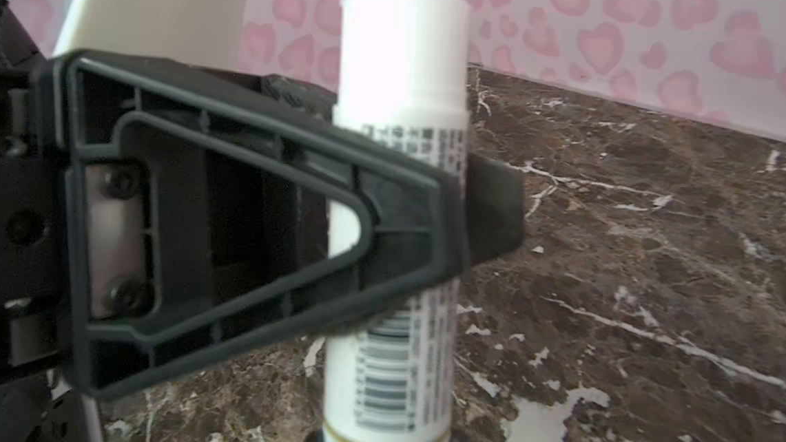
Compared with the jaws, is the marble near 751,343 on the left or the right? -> Right.
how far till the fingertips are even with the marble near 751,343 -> Approximately 0.190 metres.
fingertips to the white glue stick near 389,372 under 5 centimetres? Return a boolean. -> True
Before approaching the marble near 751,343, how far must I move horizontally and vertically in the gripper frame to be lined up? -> 0.286 metres to the right; 0.189 metres down.
